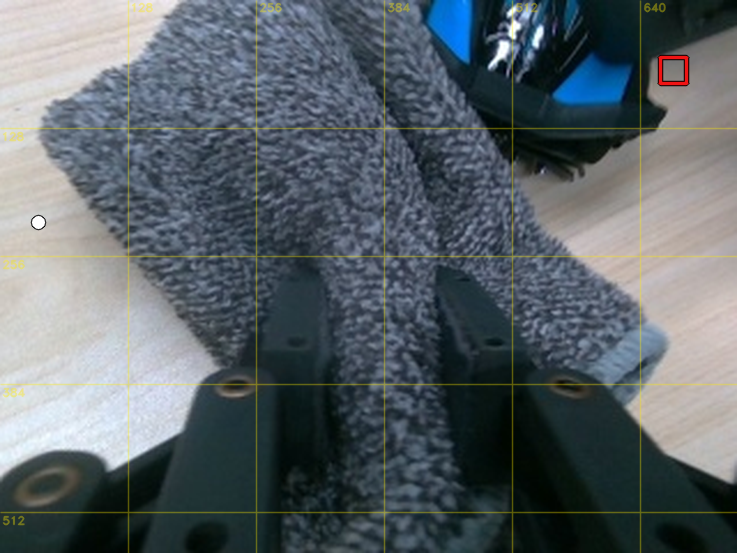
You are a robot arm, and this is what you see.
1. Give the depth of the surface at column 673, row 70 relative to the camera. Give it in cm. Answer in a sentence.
The distance between the lens and the surface at column 673, row 70 is 17.2 cm.
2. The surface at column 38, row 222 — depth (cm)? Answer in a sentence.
From the look of it, the surface at column 38, row 222 is 12.2 cm from the camera.
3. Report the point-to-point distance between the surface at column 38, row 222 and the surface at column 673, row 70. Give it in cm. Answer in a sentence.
The surface at column 38, row 222 and the surface at column 673, row 70 sit about 20.0 cm from each other.
